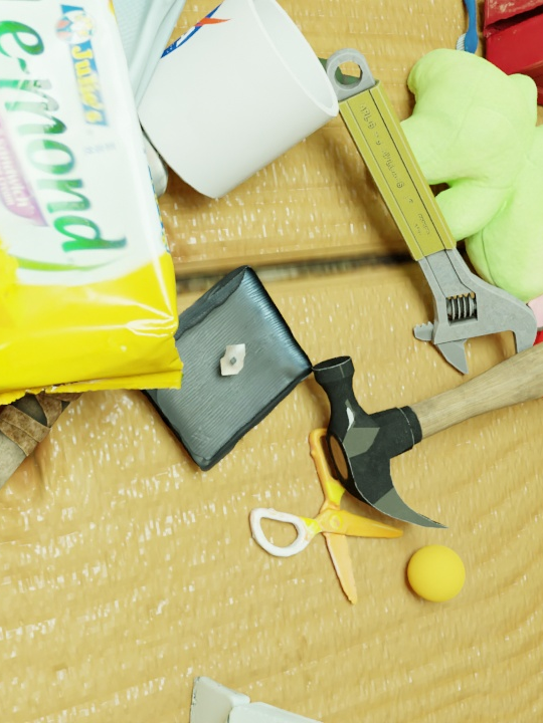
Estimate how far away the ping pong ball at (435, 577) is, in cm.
66.0
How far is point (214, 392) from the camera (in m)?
0.584
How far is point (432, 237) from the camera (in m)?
0.629
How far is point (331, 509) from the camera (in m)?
0.630
